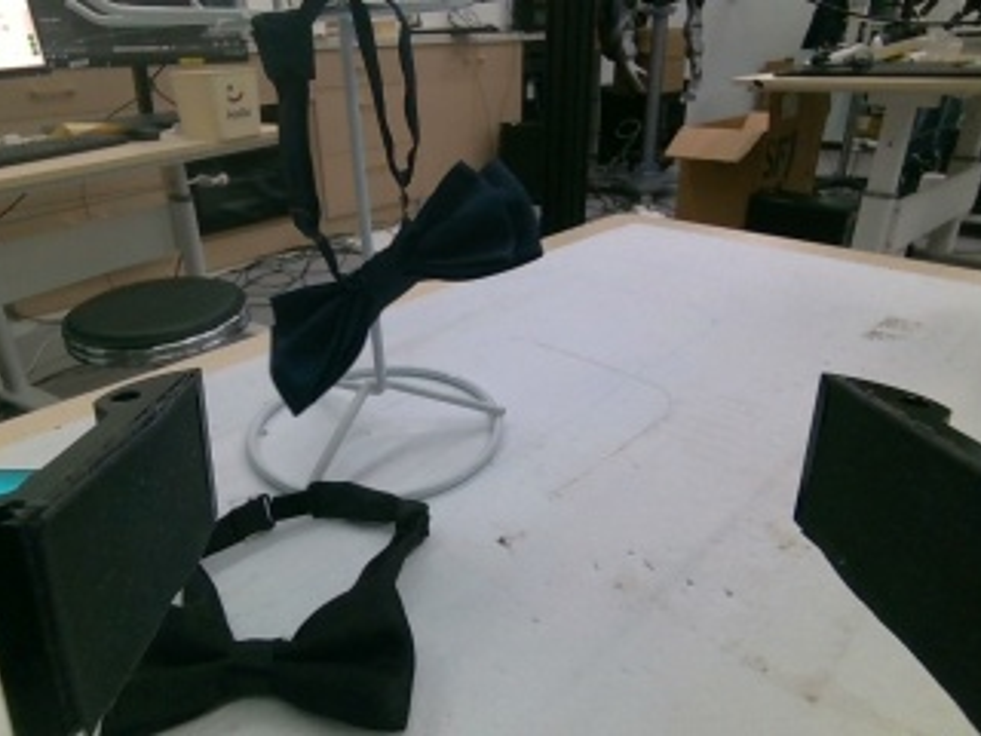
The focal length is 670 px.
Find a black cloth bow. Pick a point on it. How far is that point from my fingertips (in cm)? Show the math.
Where the fingertips would meet: at (495, 411), depth ≈ 11.4 cm
Black cloth bow: at (467, 237), depth ≈ 23.4 cm
Ahead = object depth − fingertip depth = 23.4 − 11.4 = 12.0 cm
Right of the fingertips ≈ 0.0 cm
Down from the fingertips ≈ -5.3 cm
Distance = √(ahead² + right² + down²) = √(12.0² + 0.0² + (-5.3)²) = 13.1 cm
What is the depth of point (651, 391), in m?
0.39
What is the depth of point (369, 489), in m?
0.30
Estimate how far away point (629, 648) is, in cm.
23.0
